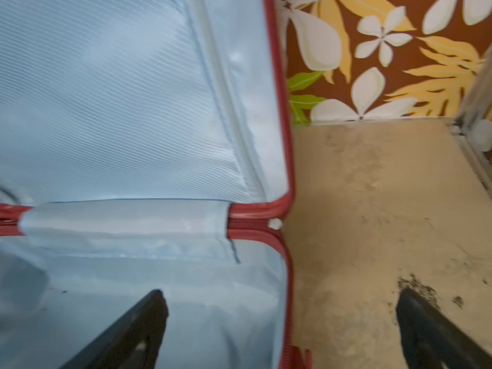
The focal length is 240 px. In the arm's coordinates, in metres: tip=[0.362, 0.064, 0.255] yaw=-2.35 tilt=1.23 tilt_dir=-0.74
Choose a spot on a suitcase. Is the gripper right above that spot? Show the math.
Suitcase: pixel (119, 141)
Where the gripper would land: (299, 357)
Offset right in the image ≈ -0.160 m
Offset up in the image ≈ 0.142 m
Image right, in the arm's axes = (cos(yaw), sin(yaw)) = (cos(-2.35), sin(-2.35)) = (-0.703, -0.711)
Image up, in the arm's axes = (-sin(yaw), cos(yaw)) = (0.711, -0.703)
Move = offset right · image right + offset up · image up = -0.160 · (-0.703, -0.711) + 0.142 · (0.711, -0.703) = (0.213, 0.014) m
Target = tip + move = (0.362, 0.064) + (0.213, 0.014) = (0.575, 0.078) m
Length of the move = √(0.213² + 0.014²) = 0.213 m
Lined up (within 0.02 m)? 0.213 ≥ 0.02, so no
